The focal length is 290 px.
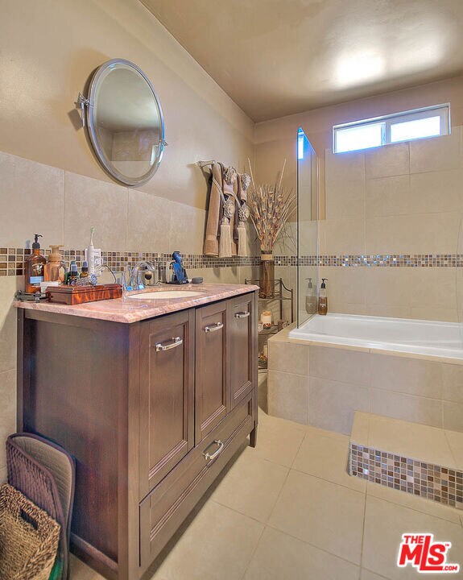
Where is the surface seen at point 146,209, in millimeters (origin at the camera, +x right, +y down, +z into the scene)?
(-481, -461, 1648)

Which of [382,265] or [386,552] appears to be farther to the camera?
[382,265]

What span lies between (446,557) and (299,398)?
0.99 m

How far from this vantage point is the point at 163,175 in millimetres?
1777

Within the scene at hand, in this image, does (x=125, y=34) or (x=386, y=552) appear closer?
(x=386, y=552)

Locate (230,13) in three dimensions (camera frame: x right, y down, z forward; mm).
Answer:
(-5, -1634, 1710)

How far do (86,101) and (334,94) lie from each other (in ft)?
7.19

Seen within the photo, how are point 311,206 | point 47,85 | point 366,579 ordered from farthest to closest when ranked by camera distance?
point 311,206 → point 47,85 → point 366,579

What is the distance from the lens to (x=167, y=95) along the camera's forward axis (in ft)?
5.94

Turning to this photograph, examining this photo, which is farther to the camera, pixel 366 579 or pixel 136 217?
pixel 136 217

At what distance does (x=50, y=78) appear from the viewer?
3.81 feet

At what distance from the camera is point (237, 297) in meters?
1.43

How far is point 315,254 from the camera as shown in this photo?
283 centimetres

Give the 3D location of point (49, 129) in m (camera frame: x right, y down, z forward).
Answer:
(-0.73, -0.65, 1.17)

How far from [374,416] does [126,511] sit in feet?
4.81

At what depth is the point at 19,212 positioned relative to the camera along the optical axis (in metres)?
1.08

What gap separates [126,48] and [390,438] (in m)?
2.46

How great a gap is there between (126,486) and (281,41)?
2.55 metres

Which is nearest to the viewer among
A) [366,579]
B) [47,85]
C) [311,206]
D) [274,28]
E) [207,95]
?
[366,579]

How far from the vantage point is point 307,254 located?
8.87 feet

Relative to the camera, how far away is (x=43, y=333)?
3.35 feet

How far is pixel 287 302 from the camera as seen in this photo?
2961 millimetres

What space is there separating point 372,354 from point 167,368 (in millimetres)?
1351
